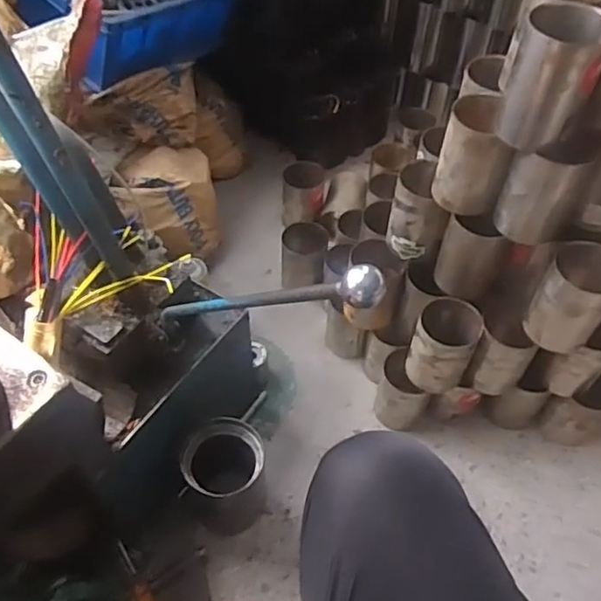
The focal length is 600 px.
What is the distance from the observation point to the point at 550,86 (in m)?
0.674

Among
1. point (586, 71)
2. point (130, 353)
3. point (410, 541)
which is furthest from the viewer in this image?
point (130, 353)

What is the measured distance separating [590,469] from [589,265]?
402 millimetres

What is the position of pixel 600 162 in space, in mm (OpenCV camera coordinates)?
(356, -162, 740)

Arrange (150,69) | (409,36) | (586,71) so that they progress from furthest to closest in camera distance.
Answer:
(409,36) > (150,69) > (586,71)

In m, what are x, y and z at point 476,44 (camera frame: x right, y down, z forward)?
(0.368, -0.538, 1.320)

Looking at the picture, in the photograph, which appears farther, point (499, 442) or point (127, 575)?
point (499, 442)

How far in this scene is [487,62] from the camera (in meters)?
0.812

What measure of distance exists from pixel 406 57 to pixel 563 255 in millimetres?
815

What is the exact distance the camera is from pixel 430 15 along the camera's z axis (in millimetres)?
1367

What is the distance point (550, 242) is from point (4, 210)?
2.347 ft

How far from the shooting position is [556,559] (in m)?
0.919

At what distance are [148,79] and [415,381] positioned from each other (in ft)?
2.357

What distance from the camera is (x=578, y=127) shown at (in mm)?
705

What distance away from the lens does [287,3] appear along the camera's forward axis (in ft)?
4.002

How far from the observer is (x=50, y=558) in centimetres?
84.1

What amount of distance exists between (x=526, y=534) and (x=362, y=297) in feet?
2.392

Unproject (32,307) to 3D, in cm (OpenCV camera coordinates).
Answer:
(-34.1, 1.1, 74.7)

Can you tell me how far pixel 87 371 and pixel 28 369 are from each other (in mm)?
137

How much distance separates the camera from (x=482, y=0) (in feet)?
4.191

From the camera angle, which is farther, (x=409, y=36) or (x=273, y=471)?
(x=409, y=36)

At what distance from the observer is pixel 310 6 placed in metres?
1.260

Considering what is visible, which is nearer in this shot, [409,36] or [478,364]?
[478,364]
